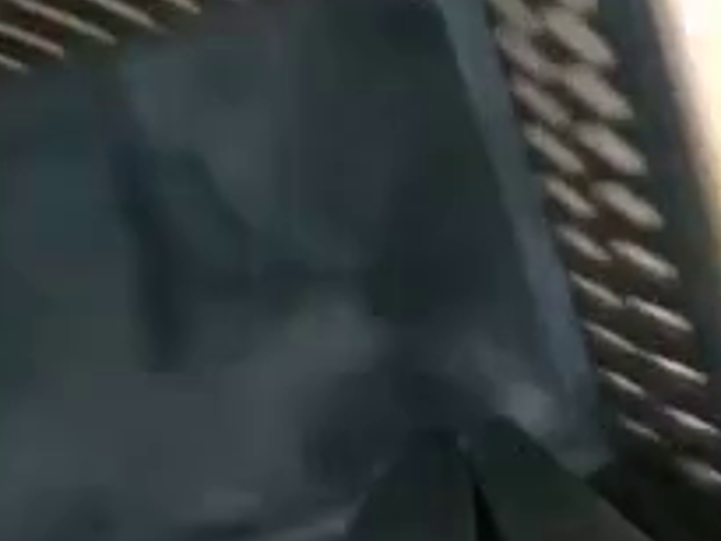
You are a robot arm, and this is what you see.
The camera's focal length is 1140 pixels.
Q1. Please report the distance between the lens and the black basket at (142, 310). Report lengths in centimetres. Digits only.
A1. 21.4

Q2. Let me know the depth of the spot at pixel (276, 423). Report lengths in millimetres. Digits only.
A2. 214

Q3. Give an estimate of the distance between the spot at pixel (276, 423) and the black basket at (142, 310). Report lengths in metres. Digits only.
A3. 0.033

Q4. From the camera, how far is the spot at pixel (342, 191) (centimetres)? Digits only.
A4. 20.6

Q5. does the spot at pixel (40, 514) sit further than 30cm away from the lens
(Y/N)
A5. N.

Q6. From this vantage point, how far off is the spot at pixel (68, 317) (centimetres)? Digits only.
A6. 21.6

